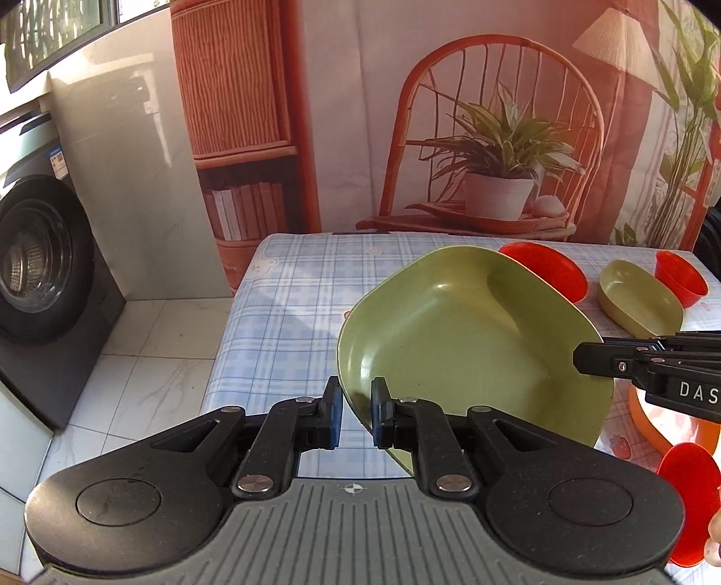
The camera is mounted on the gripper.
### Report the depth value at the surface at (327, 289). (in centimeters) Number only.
40.3

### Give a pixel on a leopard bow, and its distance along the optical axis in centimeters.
Leopard bow not visible

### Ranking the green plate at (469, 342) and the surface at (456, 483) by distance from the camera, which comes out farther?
green plate at (469, 342)

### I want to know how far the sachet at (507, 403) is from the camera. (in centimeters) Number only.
Not visible

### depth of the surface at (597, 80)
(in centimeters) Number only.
36.8

